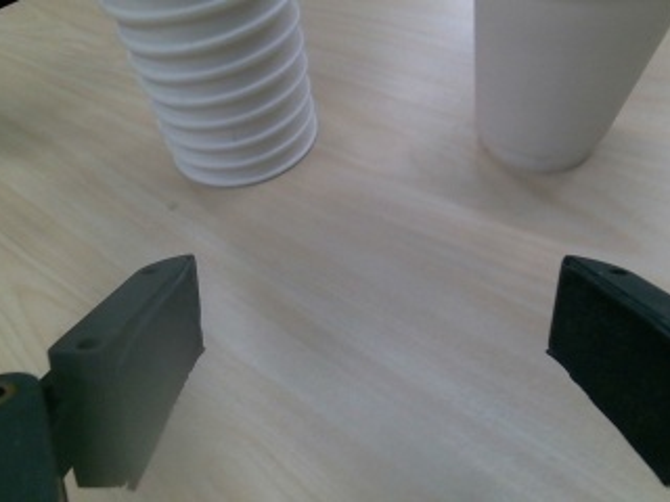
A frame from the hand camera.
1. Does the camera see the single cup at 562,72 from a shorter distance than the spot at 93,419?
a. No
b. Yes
a. No
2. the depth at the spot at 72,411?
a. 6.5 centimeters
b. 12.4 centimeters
a. 6.5 centimeters
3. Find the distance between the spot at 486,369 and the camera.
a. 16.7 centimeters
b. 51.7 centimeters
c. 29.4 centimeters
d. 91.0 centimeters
a. 16.7 centimeters
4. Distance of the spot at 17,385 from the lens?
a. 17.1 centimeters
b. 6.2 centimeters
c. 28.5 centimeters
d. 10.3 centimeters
b. 6.2 centimeters
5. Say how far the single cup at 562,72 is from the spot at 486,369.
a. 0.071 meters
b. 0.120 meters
b. 0.120 meters
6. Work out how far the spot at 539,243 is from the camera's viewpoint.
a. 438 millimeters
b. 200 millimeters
b. 200 millimeters
